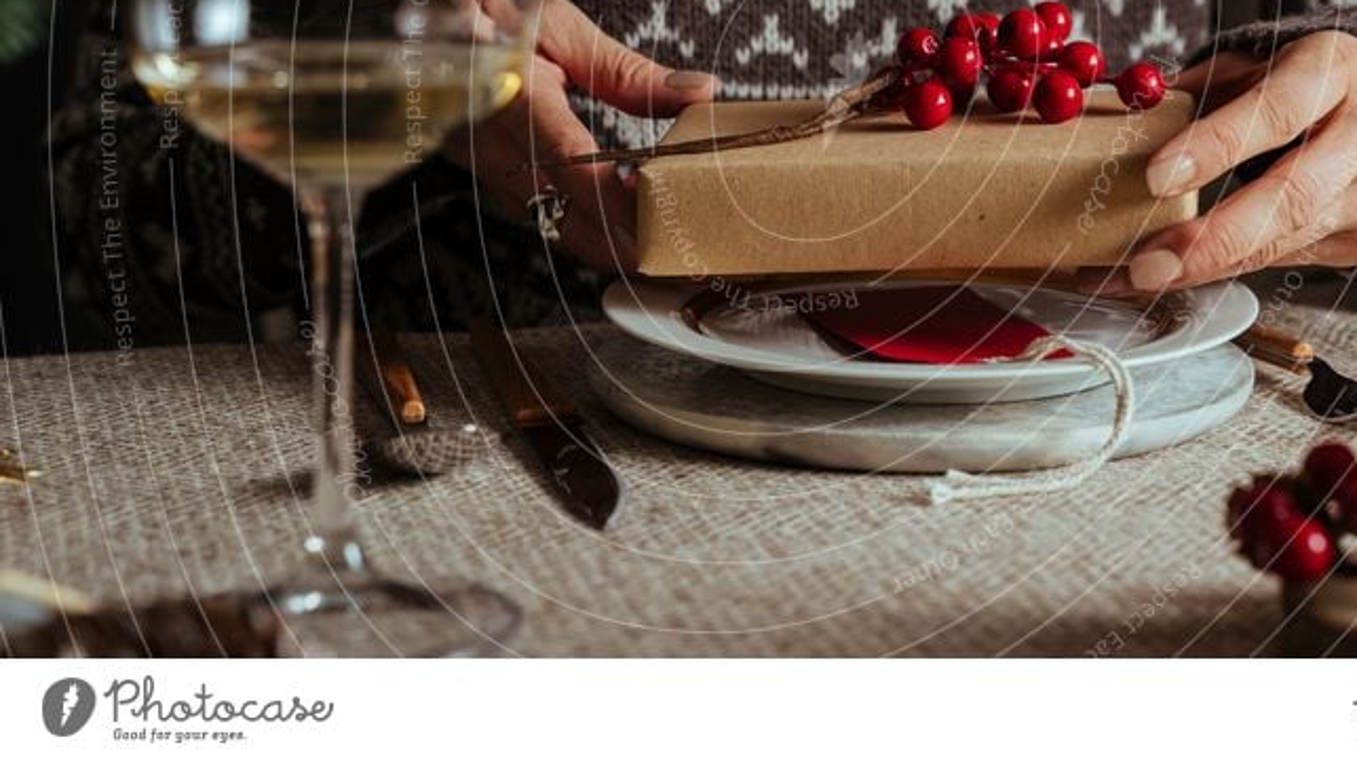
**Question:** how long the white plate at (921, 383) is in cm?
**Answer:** about 18.9 centimeters

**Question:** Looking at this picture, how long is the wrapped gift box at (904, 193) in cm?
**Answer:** about 16.8 centimeters

